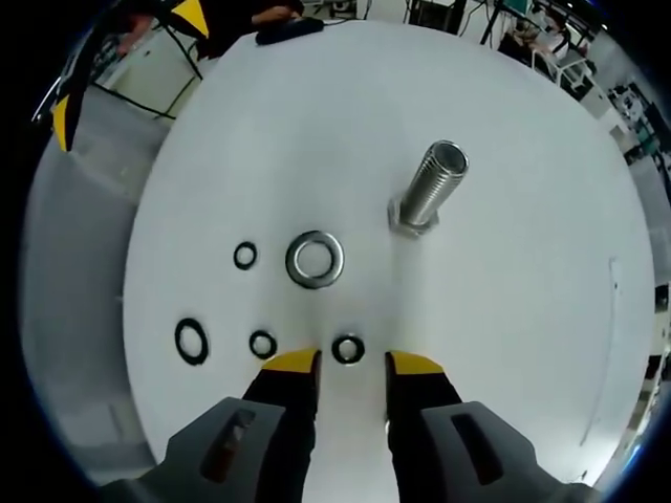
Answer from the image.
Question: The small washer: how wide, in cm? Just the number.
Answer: 1.9

